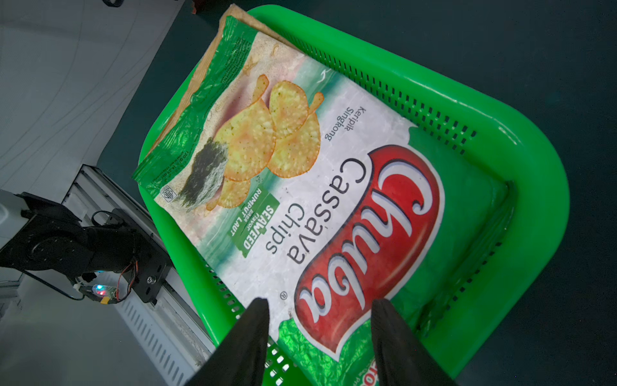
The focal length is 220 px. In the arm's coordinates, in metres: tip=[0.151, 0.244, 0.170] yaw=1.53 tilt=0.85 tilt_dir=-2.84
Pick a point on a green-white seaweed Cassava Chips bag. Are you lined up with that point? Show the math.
Green-white seaweed Cassava Chips bag: at (333, 212)
Where the gripper would land if lowered vertically: (348, 295)
Gap right in the picture ~ -0.007 m
Gap up in the picture ~ 0.053 m
Picture right, in the arm's axes = (cos(yaw), sin(yaw)) = (cos(1.53), sin(1.53)) = (0.041, 0.999)
Picture up, in the arm's axes = (-sin(yaw), cos(yaw)) = (-0.999, 0.041)
Move = gap right * picture right + gap up * picture up = -0.007 * (0.041, 0.999) + 0.053 * (-0.999, 0.041) = (-0.053, -0.005) m
Goal = tip + move = (0.151, 0.244) + (-0.053, -0.005) = (0.098, 0.239) m
Distance to move = sqrt((-0.053)**2 + (-0.005)**2) = 0.053 m
Lined up (within 0.02 m)? 0.053 >= 0.02, so no
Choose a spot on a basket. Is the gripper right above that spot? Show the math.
Basket: at (472, 124)
Where the gripper would land if lowered vertically: (348, 295)
Gap right in the picture ~ 0.097 m
Gap up in the picture ~ 0.114 m
Picture right, in the arm's axes = (cos(yaw), sin(yaw)) = (cos(1.53), sin(1.53)) = (0.041, 0.999)
Picture up, in the arm's axes = (-sin(yaw), cos(yaw)) = (-0.999, 0.041)
Move = gap right * picture right + gap up * picture up = 0.097 * (0.041, 0.999) + 0.114 * (-0.999, 0.041) = (-0.110, 0.102) m
Goal = tip + move = (0.151, 0.244) + (-0.110, 0.102) = (0.041, 0.346) m
Distance to move = sqrt((-0.110)**2 + 0.102**2) = 0.150 m
Lined up (within 0.02 m)? 0.150 >= 0.02, so no
